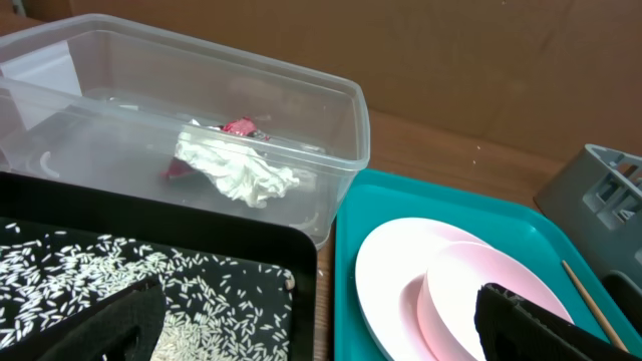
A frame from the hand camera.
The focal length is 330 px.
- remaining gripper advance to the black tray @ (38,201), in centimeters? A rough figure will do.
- 14 centimeters
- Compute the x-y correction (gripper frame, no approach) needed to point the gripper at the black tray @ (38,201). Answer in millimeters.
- 217 millimeters to the left; 50 millimeters down
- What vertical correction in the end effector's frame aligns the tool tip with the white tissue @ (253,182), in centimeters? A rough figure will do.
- 5 centimeters down
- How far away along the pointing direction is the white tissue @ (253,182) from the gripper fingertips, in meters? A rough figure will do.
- 0.17 meters
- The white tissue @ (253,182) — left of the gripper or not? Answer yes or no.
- yes
